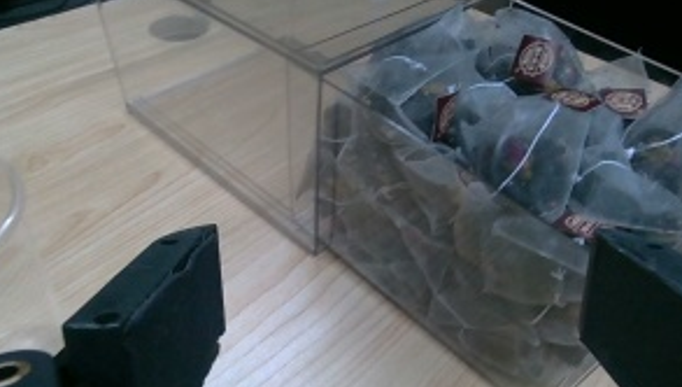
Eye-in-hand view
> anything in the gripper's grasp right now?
No, nothing between the jaws.
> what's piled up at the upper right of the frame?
Mesh tea bags with dark red tags.
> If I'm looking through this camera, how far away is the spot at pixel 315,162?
23.1 cm
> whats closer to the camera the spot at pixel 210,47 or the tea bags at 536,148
the tea bags at 536,148
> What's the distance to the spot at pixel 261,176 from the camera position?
27.2 cm
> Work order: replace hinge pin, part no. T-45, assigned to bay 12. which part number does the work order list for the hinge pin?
The work order lists part number T-45.
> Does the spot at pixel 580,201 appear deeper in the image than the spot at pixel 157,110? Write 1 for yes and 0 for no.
0
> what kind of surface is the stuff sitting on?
It's sitting on a light wood-grain surface.
